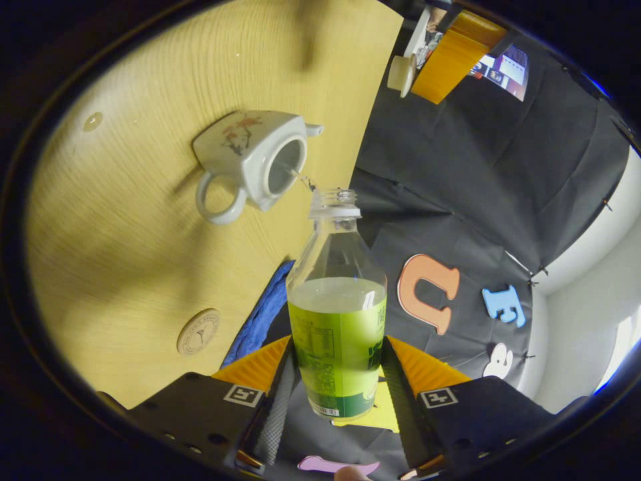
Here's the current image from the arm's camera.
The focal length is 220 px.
Relative to the camera, the surface at column 164, row 284 sits at a depth of 0.163 meters.
The range from the camera to the surface at column 459, row 323 is 0.705 meters.
Measured from the camera, the surface at column 399, row 398 is 0.069 meters away.
Seen from the camera, the surface at column 463, row 140 lies at a depth of 0.731 meters.
